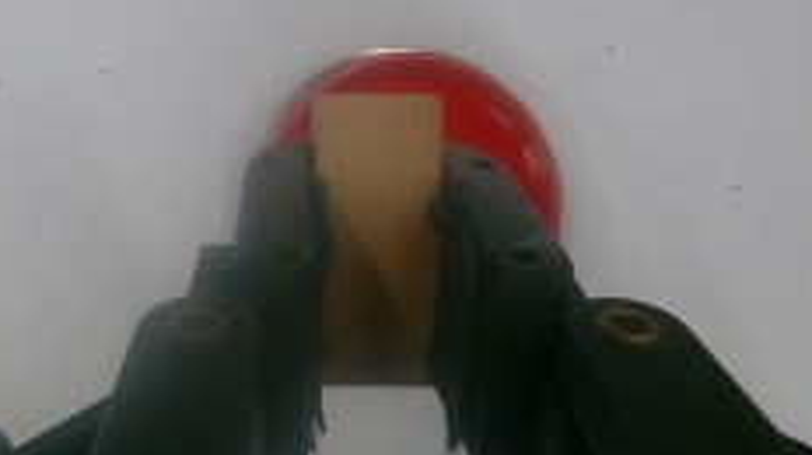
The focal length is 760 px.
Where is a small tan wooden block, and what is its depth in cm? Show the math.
Position in the image: (376, 131)
Opposite edges: (376, 96), (376, 383)
Apparent span = 383 − 96 = 287 px
True span ≈ 3.6 cm
Distance from the camera = focal length × true span / apparent span = 760 × 3.6 / 287 = 9.5 cm
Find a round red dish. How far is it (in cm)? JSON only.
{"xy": [491, 124], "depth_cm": 19.8}
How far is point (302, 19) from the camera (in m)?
0.21
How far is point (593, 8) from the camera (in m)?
0.23
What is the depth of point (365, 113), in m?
0.10
